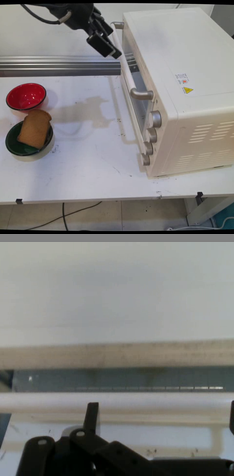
nearer item, the surface at (x=226, y=338) vs the oven door seen at (x=138, y=380): surface at (x=226, y=338)
dist the surface at (x=28, y=337) to the oven door seen at (x=138, y=380) (cm): 29.5
range to the surface at (x=79, y=281) (cm): 29.9
the surface at (x=28, y=337) depth (cm): 28.0
depth of the surface at (x=231, y=335) (cm): 24.8
distance between the surface at (x=226, y=338) and the surface at (x=231, y=335) (cm): 0.4
depth reading for the surface at (x=146, y=318) (cm): 26.9
